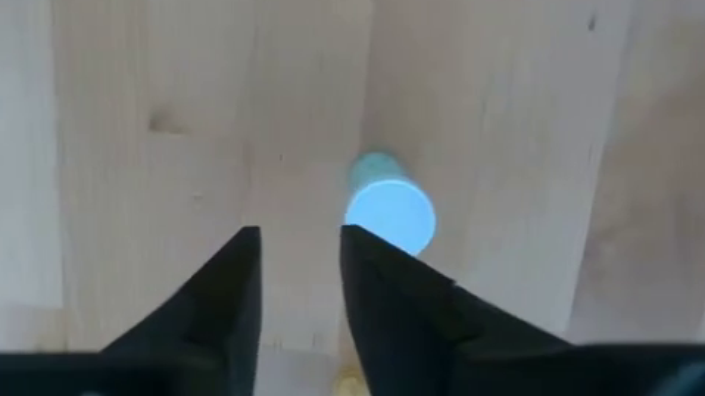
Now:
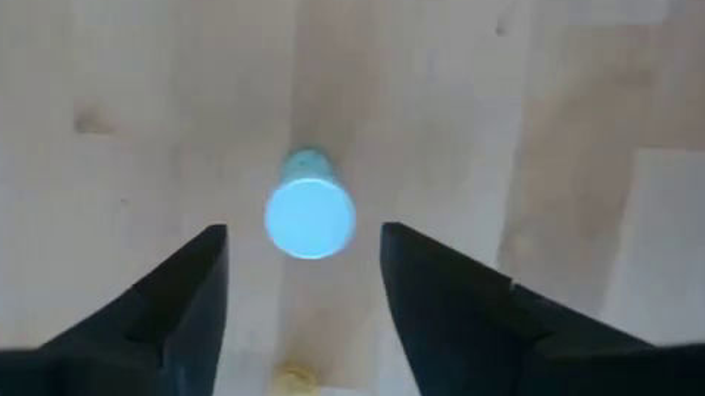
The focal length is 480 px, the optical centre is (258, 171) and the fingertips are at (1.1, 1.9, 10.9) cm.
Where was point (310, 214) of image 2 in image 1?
[394, 215]
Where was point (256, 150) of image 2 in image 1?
[327, 151]
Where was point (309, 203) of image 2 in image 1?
[393, 204]
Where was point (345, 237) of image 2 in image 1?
[429, 239]
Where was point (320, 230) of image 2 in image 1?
[404, 231]
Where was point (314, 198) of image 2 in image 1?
[397, 199]
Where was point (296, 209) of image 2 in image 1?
[379, 210]
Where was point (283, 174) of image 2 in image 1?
[353, 176]
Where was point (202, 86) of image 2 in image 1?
[273, 86]
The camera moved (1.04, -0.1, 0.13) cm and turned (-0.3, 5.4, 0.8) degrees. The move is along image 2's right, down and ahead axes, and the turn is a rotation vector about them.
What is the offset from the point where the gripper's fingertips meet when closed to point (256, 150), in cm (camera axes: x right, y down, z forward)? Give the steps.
Match in image 1: (327, 151)
Lens distortion: small
Without the rotation = (327, 151) rotated by (0.3, -5.4, -0.8) degrees = (281, 148)
Shift in x = 281 - 256 = 25 px
Pixels from centre = 281 - 258 = 23 px
Depth = (focal length * move right - pixels from centre * move ahead) / shift = (480 * 1.04 - 23 * 0.13) / 25 = (499.2 - 2.99) / 25 = 496.21 / 25 = 19.8 cm
Right of the camera = (x - centre x) * depth / focal length = (256 - 258) * 19.8 / 480 = -0.1 cm
Down from the camera = (y - centre y) * depth / focal length = (150 - 171) * 19.8 / 480 = -0.9 cm
From the fingertips = (right, down, depth) - fingertips = (-0.1, -0.9, 19.8) - (1.1, 1.9, 10.9) = (-1.2, -2.8, 8.9) cm
Between the fingers? no
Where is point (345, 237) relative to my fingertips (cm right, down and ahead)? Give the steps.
Match in image 1: (429, 239)
Lens distortion: small
Without the rotation = (429, 239) rotated by (0.3, -5.4, -0.8) degrees = (380, 233)
Shift in x = 380 - 345 = 35 px
Pixels from centre = 380 - 258 = 122 px
Depth = (focal length * move right - pixels from centre * move ahead) / shift = (480 * 1.04 - 122 * 0.13) / 35 = (499.2 - 15.86) / 35 = 483.34 / 35 = 13.8 cm
Right of the camera = (x - centre x) * depth / focal length = (345 - 258) * 13.8 / 480 = 2.5 cm
Down from the camera = (y - centre y) * depth / focal length = (237 - 171) * 13.8 / 480 = 1.9 cm
From the fingertips = (right, down, depth) - fingertips = (2.5, 1.9, 13.8) - (1.1, 1.9, 10.9) = (1.4, 0.0, 2.9) cm
Between the fingers? no
